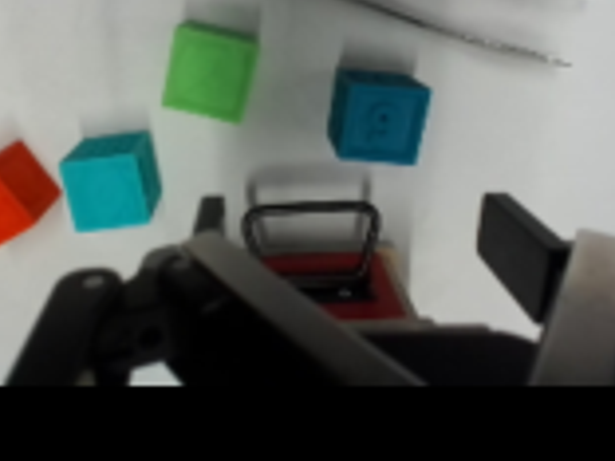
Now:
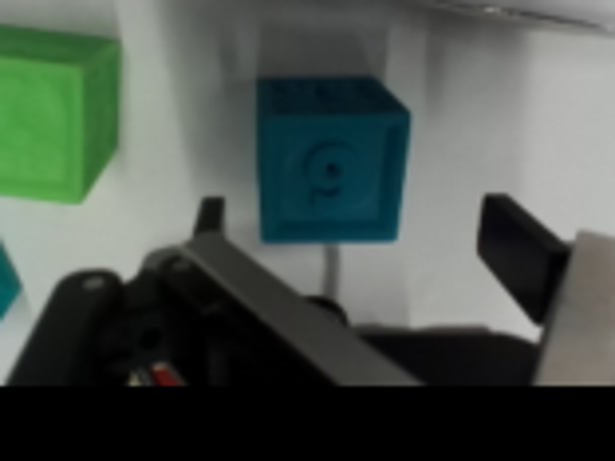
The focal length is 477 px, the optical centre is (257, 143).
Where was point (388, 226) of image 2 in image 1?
[411, 156]
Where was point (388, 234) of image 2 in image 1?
[410, 161]
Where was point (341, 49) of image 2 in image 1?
[389, 55]
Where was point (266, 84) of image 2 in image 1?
[342, 72]
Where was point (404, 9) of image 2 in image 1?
[428, 36]
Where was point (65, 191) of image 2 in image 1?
[232, 115]
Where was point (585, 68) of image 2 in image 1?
[532, 82]
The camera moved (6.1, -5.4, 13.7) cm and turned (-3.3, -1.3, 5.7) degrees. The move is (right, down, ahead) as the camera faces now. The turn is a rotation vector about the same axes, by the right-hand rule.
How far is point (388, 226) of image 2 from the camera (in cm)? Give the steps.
Match in image 1: (411, 156)
Lens distortion: small
Corrected for the turn = (411, 156) rotated by (3.3, 1.3, -5.7) degrees = (422, 113)
Disparity in y = 113 − 226 = -113 px
Pixels from centre = 113 − 143 = -30 px
Depth = (focal length × move down − pixels from centre × move ahead) / disparity = (477 × (-5.4) − (-30) × 13.7) / (-113) = (-2575.8 − (-411)) / (-113) = -2164.8 / (-113) = 19.2 cm
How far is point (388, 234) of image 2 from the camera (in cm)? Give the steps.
Match in image 1: (410, 161)
Lens distortion: small
Corrected for the turn = (410, 161) rotated by (3.3, 1.3, -5.7) degrees = (422, 118)
Disparity in y = 118 − 234 = -116 px
Pixels from centre = 118 − 143 = -25 px
Depth = (focal length × move down − pixels from centre × move ahead) / disparity = (477 × (-5.4) − (-25) × 13.7) / (-116) = (-2575.8 − (-342.5)) / (-116) = -2233.3 / (-116) = 19.3 cm
